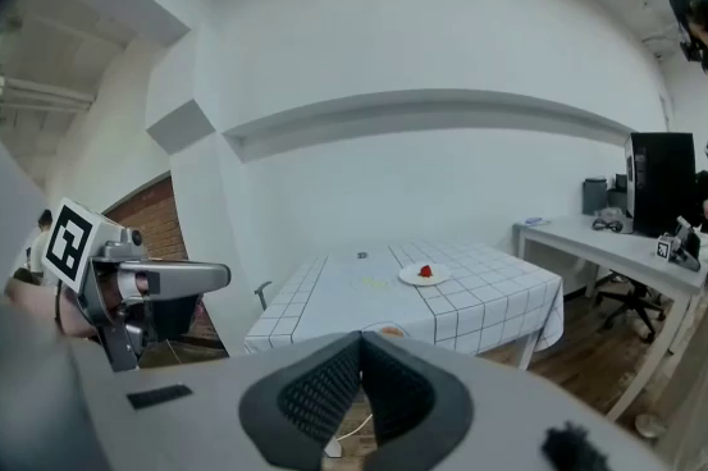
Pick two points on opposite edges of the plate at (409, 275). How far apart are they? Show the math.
Physical size ≈ 15.3 cm
Edges: (398, 274), (450, 274)
Size in the image = 450 - 398 = 52 px
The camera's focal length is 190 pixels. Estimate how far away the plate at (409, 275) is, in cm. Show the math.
Distance = focal length × physical size / size in the image = 190 × 15.3 / 52 = 55.9 cm
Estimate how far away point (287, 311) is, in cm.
45.6
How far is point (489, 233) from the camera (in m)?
0.961
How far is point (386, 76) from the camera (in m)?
0.648
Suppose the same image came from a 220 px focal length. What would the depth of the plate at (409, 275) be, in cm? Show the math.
Distance = focal length × physical size / size in the image = 220 × 15.3 / 52 = 64.7 cm
